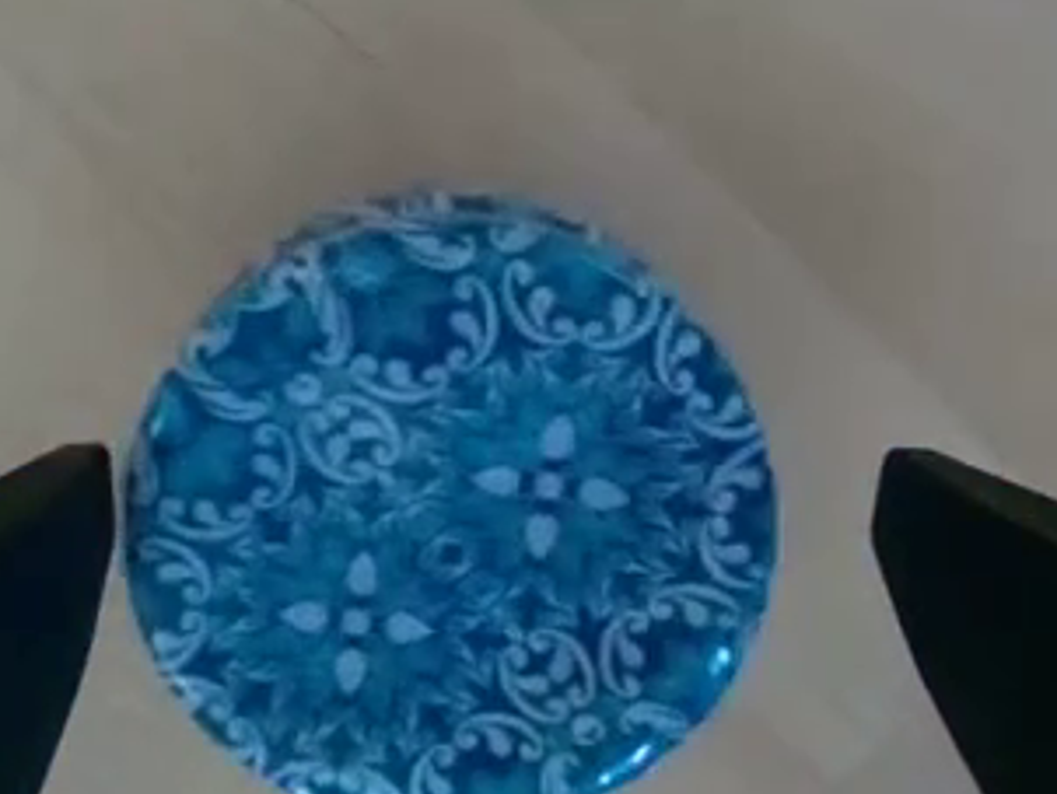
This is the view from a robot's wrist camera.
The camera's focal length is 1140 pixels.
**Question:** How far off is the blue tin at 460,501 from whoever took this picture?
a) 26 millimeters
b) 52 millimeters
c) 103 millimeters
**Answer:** c)

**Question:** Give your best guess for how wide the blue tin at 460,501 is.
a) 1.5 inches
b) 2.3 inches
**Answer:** b)

